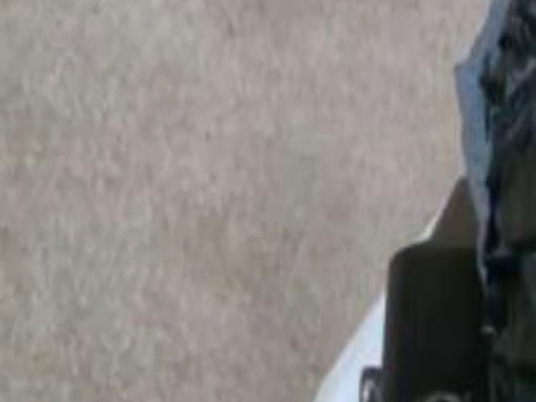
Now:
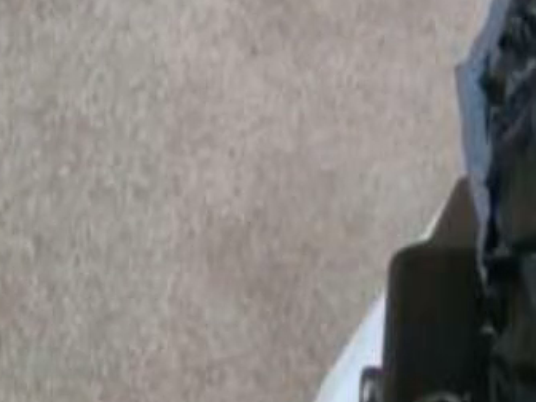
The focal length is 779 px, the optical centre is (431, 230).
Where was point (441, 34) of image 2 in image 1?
[426, 11]
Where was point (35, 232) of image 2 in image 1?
[0, 225]
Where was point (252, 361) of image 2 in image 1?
[231, 354]
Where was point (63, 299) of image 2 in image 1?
[30, 295]
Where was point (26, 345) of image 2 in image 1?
out of view
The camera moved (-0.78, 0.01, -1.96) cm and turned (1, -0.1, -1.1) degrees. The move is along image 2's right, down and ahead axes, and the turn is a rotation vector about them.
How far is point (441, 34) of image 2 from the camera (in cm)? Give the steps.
In image 1: (426, 11)
Lens distortion: small, but non-square pixels can throw off triangulation
Estimated depth: about 63.2 cm
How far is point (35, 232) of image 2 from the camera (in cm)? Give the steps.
In image 1: (0, 225)
Lens distortion: small
Without the rotation = (0, 225) rotated by (-1, 0.1, 1.1) degrees = (2, 230)
Parallax in x = 2 - 35 = -33 px
Pixels from centre = 2 - 431 = -429 px
Depth = (focal length * move right - pixels from centre * move ahead) / parallax = (779 * (-0.78) - (-429) * (-1.96)) / (-33) = (-607.62 - 840.84) / (-33) = -1448.46 / (-33) = 43.9 cm
